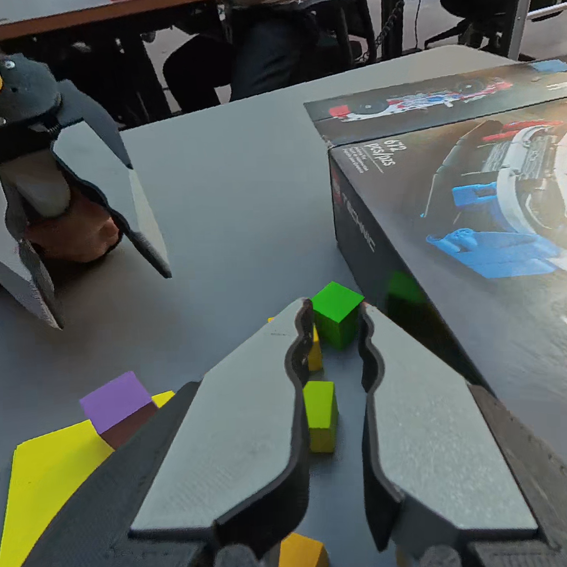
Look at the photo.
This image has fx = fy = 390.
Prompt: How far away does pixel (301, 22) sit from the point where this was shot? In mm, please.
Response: 1642 mm

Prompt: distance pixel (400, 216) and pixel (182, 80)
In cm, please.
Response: 194.7 cm

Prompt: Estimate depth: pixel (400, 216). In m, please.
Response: 0.196 m

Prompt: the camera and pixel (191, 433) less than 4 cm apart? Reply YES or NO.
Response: NO

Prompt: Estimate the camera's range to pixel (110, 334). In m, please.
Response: 0.270 m

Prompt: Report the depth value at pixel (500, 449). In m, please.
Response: 0.069 m

